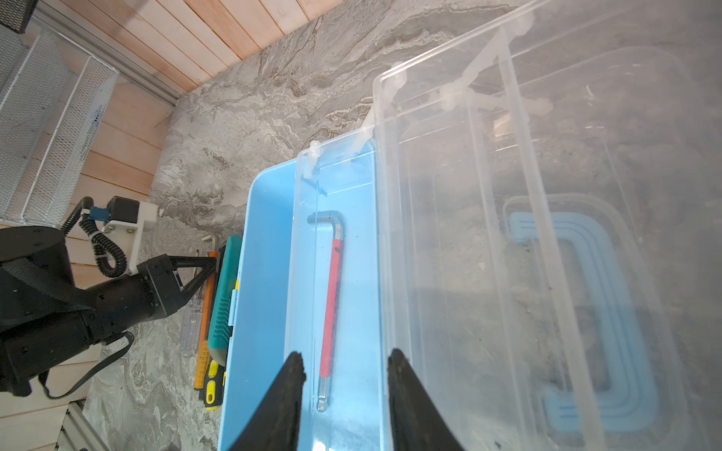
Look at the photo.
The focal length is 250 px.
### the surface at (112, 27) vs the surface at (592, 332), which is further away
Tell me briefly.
The surface at (112, 27), it's more distant.

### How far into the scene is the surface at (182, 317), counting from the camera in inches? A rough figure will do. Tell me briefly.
That's 16 in.

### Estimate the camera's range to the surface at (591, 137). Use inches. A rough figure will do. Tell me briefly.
Somewhere near 7 in.

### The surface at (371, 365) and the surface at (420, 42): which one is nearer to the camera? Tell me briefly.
It looks like the surface at (371, 365) is nearer.

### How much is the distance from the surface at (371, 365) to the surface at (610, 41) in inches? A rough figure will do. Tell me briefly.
It comes to 12 in.

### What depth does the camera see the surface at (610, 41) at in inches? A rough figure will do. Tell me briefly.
Estimated at 8 in.

